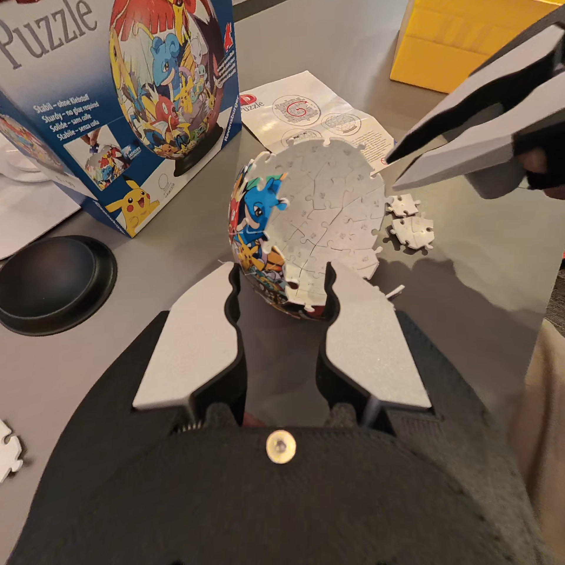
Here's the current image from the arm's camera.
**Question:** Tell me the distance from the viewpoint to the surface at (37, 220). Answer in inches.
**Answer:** 8.6in.

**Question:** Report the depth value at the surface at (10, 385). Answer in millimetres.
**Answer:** 168mm.

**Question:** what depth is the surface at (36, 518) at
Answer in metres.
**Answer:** 0.043m.

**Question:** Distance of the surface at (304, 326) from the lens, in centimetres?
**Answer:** 19.9cm.

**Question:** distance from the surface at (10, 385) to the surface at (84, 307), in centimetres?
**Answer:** 6.7cm.

